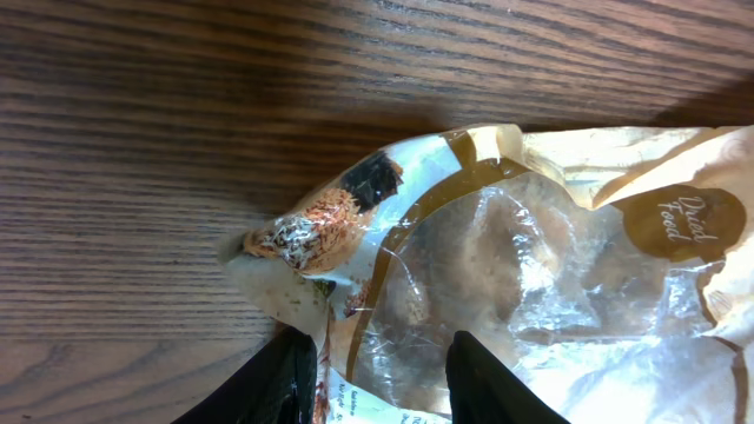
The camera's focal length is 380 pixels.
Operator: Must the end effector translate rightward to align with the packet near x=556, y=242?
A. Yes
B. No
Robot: A
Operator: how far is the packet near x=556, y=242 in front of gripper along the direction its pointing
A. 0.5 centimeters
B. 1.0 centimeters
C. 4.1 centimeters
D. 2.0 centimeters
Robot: D
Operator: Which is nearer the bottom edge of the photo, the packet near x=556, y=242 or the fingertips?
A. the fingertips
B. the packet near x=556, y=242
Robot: A
